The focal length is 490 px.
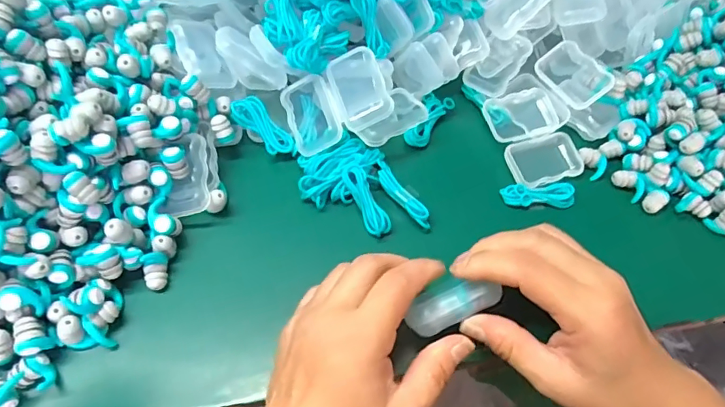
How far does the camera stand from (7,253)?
255 mm

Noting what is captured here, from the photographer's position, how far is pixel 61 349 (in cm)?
27.7

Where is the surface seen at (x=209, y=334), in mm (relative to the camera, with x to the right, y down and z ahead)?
(-90, 78, 291)

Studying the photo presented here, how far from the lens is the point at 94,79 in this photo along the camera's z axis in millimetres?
293

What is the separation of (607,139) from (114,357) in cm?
37.3

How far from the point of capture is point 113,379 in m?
0.275

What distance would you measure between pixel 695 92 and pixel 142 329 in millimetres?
424

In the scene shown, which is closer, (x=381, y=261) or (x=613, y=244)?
(x=381, y=261)

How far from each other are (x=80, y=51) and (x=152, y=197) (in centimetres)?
9.6

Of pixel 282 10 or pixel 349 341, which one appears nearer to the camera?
pixel 349 341

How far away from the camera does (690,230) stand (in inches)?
14.16

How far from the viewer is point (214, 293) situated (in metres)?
0.305

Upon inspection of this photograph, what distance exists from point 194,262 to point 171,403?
0.084 meters

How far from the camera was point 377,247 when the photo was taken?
33.0cm

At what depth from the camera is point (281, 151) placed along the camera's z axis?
1.159 ft

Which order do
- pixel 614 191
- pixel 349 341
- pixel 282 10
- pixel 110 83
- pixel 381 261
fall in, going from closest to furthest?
pixel 349 341 < pixel 381 261 < pixel 110 83 < pixel 282 10 < pixel 614 191

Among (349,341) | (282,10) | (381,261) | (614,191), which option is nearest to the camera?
(349,341)

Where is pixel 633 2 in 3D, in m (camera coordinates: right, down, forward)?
(0.236, -0.175, 0.430)

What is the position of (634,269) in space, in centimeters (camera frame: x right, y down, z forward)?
(20.7, 5.0, 37.7)

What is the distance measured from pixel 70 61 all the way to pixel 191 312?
16.6 cm

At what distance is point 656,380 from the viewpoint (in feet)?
0.782

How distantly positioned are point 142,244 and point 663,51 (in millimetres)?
415

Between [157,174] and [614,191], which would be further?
[614,191]
